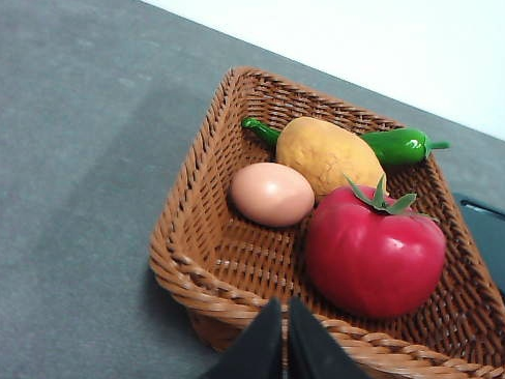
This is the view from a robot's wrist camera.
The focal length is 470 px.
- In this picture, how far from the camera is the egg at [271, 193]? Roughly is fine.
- The depth is 31 cm.
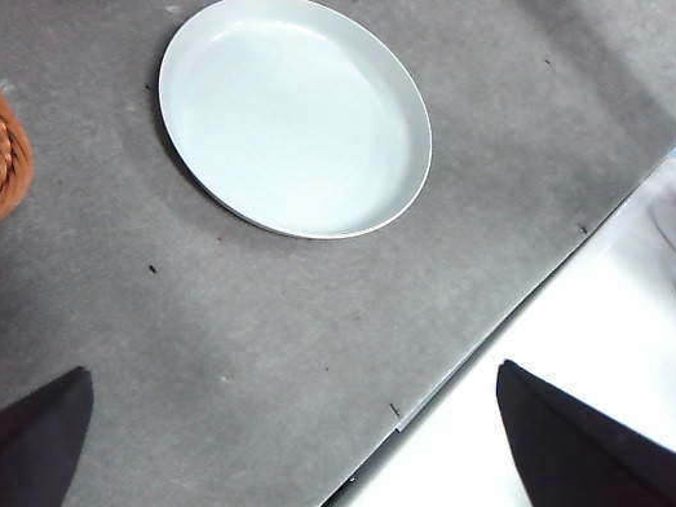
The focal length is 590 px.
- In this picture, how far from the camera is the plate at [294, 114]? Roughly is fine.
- The depth is 40 cm.
